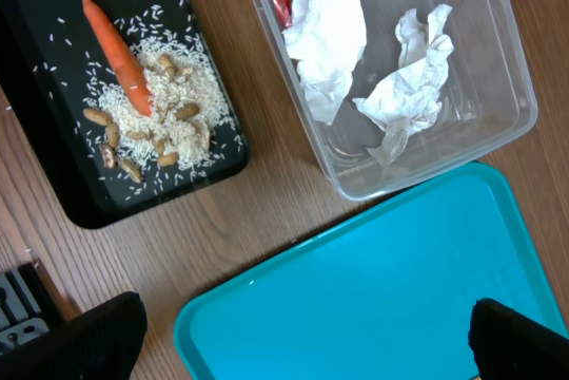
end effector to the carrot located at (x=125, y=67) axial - 27 centimetres
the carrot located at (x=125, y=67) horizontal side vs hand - Left
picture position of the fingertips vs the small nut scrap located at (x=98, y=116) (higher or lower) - Lower
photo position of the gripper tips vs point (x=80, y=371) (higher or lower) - Higher
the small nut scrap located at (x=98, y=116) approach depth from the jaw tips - 27 centimetres
